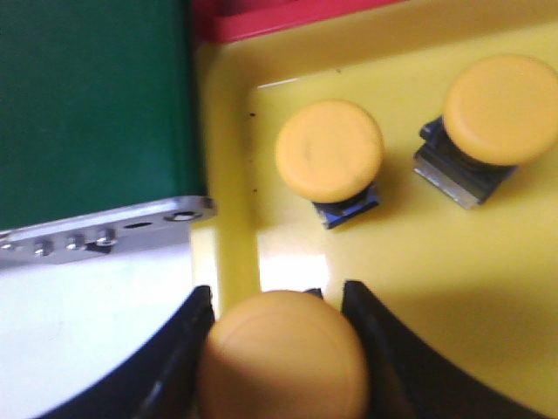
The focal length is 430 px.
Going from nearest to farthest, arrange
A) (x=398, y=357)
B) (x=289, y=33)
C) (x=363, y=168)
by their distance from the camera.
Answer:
1. (x=398, y=357)
2. (x=363, y=168)
3. (x=289, y=33)

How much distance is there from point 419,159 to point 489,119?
56 mm

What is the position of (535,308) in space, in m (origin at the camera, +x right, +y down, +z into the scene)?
(0.115, 0.048, 0.191)

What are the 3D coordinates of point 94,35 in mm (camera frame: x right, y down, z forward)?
(-78, -70, 186)

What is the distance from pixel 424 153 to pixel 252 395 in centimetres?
13.3

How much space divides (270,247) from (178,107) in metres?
0.09

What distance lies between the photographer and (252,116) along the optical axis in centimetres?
23.5

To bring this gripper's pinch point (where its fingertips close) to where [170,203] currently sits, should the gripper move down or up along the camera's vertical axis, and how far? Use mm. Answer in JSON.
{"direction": "up", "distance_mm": 30}

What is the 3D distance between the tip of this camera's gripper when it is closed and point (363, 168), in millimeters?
57

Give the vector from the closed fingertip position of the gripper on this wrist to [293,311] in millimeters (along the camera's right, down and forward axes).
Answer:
(1, -9, -27)

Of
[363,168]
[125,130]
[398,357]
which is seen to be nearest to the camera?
[398,357]

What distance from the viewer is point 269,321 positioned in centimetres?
8.8

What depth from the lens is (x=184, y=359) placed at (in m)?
0.08

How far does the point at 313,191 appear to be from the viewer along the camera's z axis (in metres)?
0.15

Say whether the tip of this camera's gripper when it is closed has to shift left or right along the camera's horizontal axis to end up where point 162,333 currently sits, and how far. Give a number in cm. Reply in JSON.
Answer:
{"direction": "left", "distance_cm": 2.6}

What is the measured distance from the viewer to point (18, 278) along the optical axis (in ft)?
0.81

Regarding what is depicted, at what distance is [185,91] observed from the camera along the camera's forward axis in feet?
0.58

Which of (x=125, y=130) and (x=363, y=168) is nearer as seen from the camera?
(x=363, y=168)

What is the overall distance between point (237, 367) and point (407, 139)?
163 mm

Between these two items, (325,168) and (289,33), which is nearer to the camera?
(325,168)

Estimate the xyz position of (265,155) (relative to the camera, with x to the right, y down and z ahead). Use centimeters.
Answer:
(-0.6, -2.3, 22.9)

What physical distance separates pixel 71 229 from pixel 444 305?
163mm

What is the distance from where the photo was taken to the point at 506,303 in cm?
19.4

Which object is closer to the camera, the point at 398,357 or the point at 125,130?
the point at 398,357

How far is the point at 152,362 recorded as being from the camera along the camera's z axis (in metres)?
0.08

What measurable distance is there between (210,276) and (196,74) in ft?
0.29

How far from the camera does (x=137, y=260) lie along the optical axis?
0.774 feet
